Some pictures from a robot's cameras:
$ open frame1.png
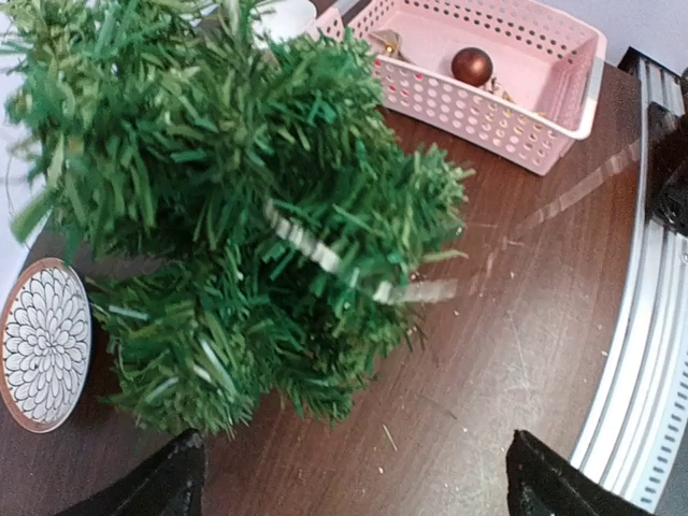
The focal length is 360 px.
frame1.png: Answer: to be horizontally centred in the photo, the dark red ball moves left.
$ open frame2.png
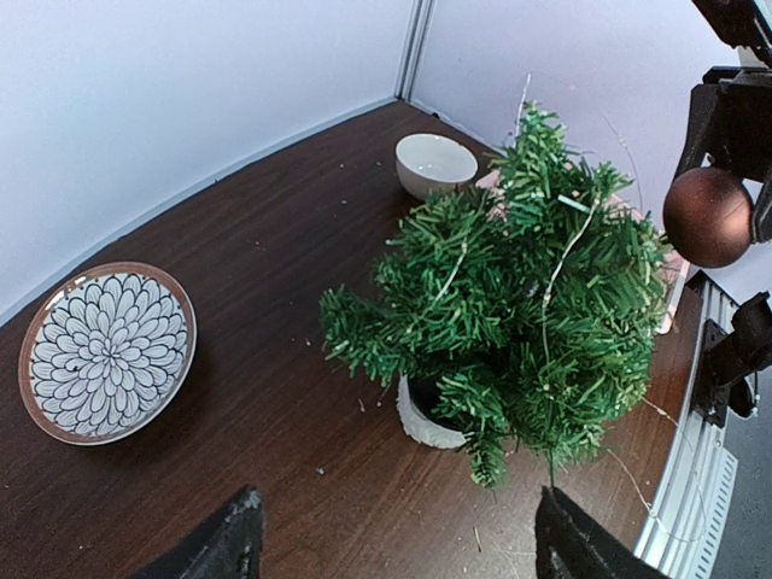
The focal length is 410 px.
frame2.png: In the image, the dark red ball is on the right.
